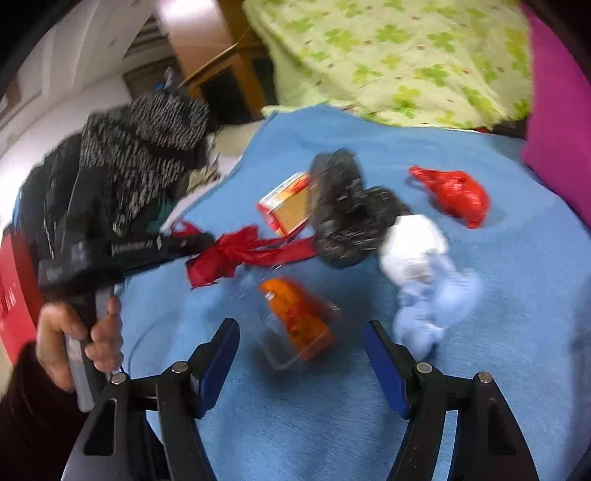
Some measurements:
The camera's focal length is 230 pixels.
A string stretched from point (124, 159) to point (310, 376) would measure 25.4 inches.
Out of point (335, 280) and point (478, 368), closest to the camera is point (478, 368).
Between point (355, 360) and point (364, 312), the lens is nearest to point (355, 360).
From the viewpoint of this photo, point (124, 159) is 16.6 inches away.
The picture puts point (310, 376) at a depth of 6.1 inches.
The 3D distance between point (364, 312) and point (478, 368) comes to 4.1 inches.
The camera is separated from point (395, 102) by 21.3 inches.
